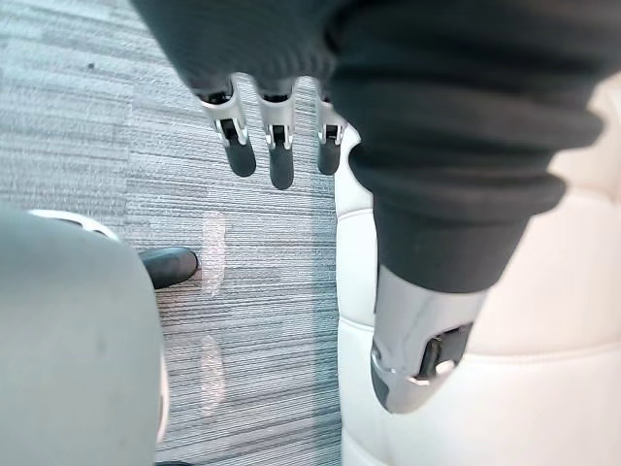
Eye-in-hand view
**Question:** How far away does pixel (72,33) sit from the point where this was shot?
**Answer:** Somewhere near 51.6 cm.

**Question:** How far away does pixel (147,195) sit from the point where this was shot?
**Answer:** Somewhere near 53.9 cm.

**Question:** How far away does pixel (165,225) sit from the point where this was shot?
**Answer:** Somewhere near 54.6 cm.

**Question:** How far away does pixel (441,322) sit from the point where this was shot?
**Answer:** Somewhere near 6.5 cm.

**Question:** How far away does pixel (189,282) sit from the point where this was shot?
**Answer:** Somewhere near 55.6 cm.

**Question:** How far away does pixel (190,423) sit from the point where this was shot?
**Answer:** Somewhere near 53.2 cm.

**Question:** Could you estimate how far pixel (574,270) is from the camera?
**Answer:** Somewhere near 31.5 cm.

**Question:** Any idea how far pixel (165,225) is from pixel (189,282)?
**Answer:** Just about 11.6 cm.

